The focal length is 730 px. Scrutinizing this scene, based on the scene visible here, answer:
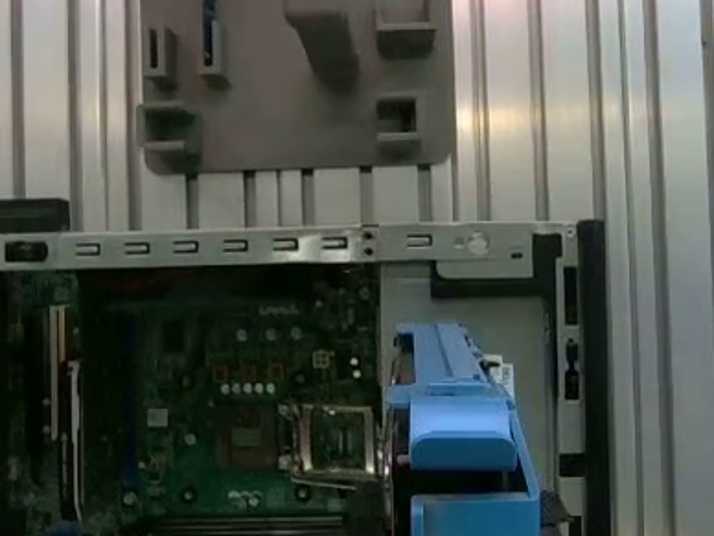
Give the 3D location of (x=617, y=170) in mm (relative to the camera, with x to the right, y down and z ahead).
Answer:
(179, -67, 488)

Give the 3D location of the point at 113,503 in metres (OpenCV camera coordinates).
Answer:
(-0.159, 0.154, 0.492)

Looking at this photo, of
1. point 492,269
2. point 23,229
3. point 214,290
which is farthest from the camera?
point 214,290

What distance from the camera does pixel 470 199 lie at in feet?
1.626

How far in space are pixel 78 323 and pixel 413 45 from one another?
270mm

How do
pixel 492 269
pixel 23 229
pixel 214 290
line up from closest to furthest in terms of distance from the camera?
pixel 492 269 → pixel 23 229 → pixel 214 290

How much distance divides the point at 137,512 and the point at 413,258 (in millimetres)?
286

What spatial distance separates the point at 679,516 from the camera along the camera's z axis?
0.488m

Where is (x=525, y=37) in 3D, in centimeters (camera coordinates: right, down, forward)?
(11.6, -15.9, 49.2)

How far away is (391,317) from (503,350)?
0.178ft

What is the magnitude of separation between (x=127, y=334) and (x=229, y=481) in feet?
0.381

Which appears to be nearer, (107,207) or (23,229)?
(23,229)

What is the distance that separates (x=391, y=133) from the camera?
0.454 m

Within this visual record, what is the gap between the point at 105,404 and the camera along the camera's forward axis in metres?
0.450

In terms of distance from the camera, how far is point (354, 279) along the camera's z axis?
0.481 metres

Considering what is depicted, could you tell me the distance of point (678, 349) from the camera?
487mm

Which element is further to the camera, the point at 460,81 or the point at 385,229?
the point at 460,81

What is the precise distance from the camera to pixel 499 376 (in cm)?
33.5

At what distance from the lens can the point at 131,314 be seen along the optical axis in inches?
19.14

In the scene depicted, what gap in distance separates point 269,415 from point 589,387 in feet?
0.759

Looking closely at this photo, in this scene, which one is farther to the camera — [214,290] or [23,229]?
[214,290]

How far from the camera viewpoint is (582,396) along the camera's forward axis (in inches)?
12.73

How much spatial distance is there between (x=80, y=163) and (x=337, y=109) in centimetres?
18.2
